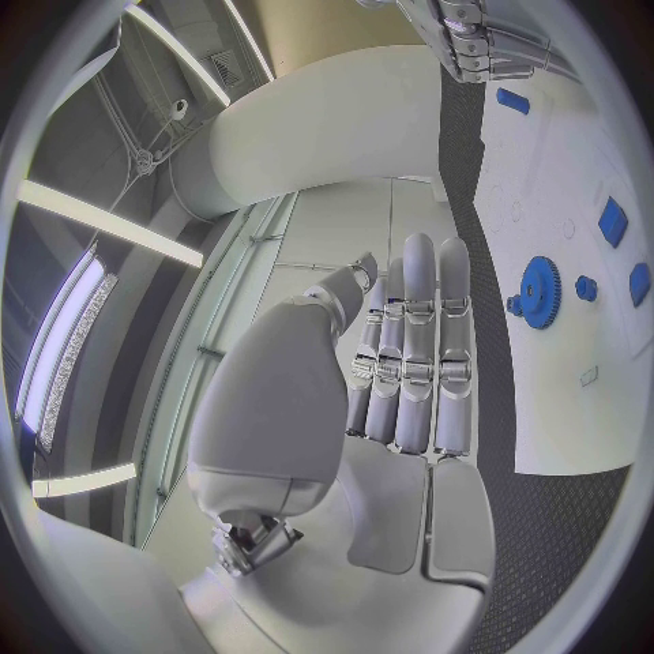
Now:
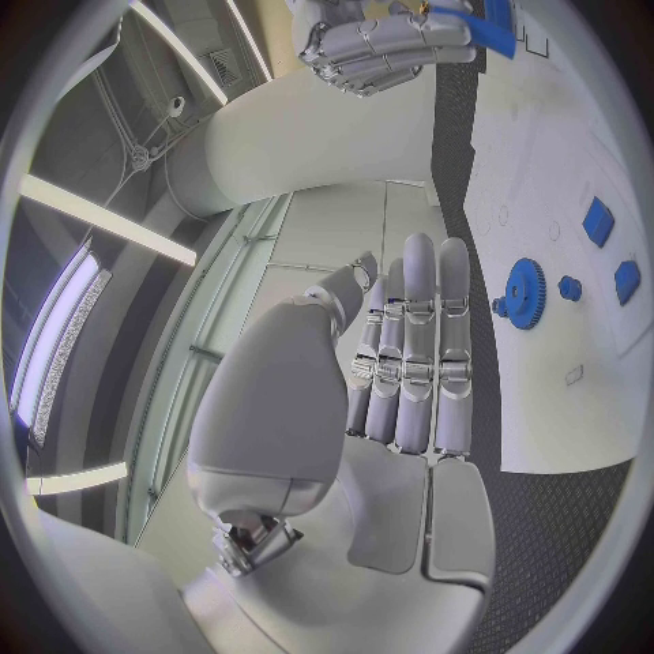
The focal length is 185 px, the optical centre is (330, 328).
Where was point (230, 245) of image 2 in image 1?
[237, 246]
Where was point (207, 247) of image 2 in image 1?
[214, 248]
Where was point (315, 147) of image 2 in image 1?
[320, 146]
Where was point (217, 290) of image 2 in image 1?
[224, 291]
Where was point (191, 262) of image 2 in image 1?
[197, 263]
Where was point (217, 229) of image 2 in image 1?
[223, 231]
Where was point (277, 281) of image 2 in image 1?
[284, 281]
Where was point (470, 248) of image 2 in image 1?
[480, 246]
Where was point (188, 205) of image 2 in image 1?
[194, 207]
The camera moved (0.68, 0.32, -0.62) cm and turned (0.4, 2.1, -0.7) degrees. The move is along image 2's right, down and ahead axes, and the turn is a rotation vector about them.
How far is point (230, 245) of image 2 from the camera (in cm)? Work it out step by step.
Match in image 1: (237, 246)
Lens distortion: too large to triangulate
Depth by eye: about 181.3 cm
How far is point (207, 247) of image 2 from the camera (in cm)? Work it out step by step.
Match in image 1: (214, 248)
Lens distortion: too large to triangulate
Depth by eye: about 145.4 cm
